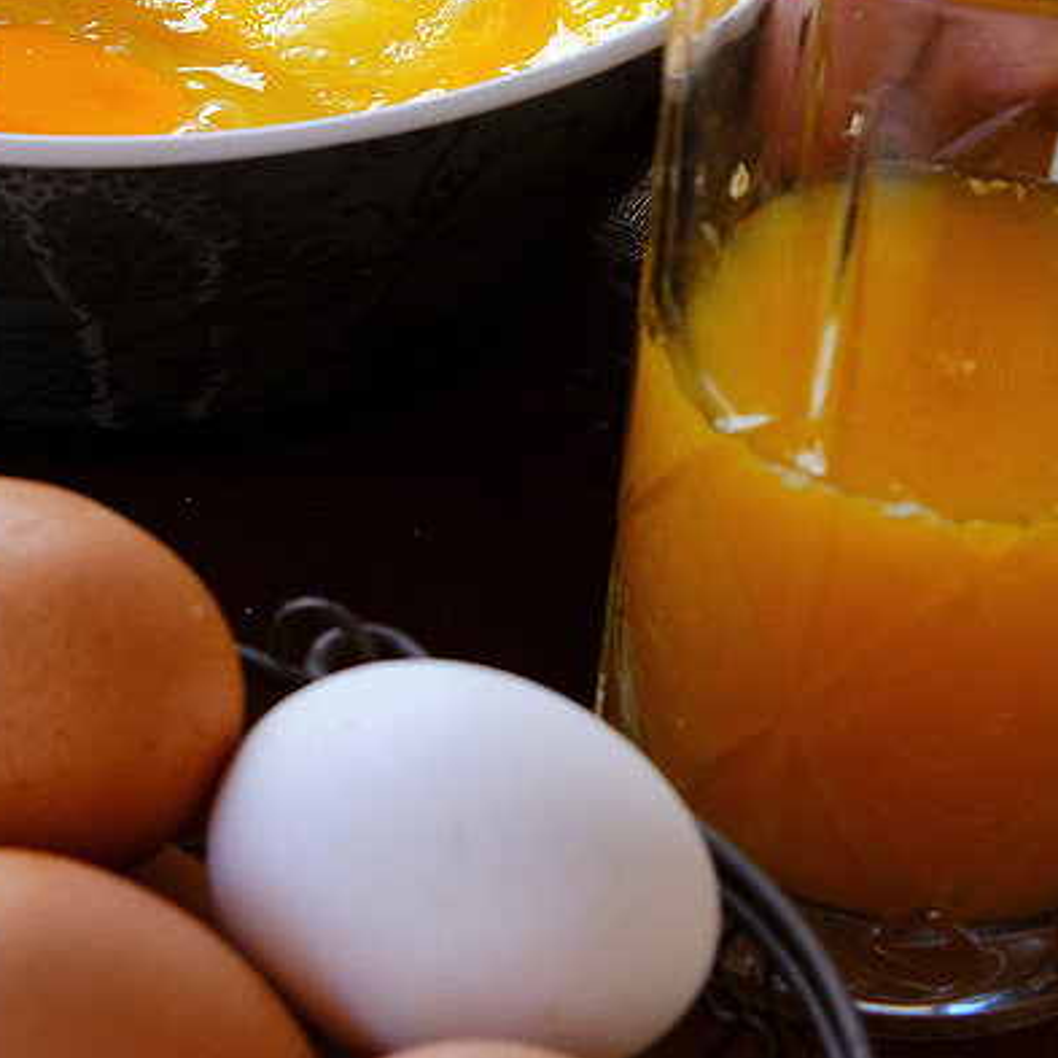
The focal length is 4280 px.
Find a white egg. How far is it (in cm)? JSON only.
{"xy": [464, 862], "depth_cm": 44.8}
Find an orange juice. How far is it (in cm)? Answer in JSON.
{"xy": [927, 547], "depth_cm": 49.9}
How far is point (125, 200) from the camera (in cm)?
55.3
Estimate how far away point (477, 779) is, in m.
0.452
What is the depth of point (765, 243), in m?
0.522
